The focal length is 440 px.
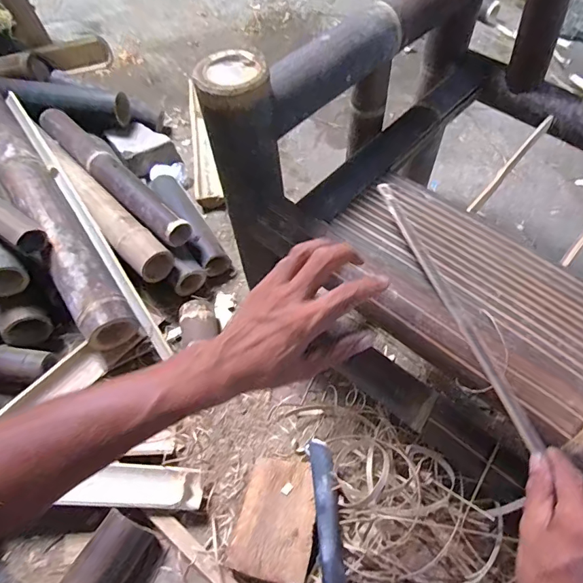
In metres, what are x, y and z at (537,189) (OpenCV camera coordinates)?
(0.596, -0.245, 1.015)

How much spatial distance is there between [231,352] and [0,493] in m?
0.18

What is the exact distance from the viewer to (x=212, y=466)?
2.346ft

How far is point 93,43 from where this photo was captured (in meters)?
1.09

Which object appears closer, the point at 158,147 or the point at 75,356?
the point at 75,356

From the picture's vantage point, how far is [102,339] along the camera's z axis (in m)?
0.78

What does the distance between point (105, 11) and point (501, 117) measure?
4.211 feet

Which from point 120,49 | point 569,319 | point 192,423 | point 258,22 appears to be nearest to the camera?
point 569,319

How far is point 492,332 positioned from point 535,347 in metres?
0.05

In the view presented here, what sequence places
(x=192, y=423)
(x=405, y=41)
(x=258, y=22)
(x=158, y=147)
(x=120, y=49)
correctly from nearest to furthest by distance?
(x=405, y=41)
(x=192, y=423)
(x=158, y=147)
(x=120, y=49)
(x=258, y=22)

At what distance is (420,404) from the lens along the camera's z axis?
622mm

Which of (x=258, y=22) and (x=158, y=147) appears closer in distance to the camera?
(x=158, y=147)

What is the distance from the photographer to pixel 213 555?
610 mm

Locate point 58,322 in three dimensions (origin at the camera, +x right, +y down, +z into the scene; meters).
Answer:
(-0.413, 0.058, 0.835)

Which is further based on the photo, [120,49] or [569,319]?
[120,49]

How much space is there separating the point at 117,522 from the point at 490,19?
166.0 centimetres

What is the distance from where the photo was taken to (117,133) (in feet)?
3.56

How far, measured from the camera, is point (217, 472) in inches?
27.97

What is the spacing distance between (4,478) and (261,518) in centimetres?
40.6

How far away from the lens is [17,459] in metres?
0.32

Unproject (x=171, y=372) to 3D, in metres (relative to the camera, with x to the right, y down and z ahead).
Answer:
(-0.098, 0.068, 0.376)

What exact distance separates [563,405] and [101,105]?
1089mm

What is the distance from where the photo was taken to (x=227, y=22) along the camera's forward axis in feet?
4.89
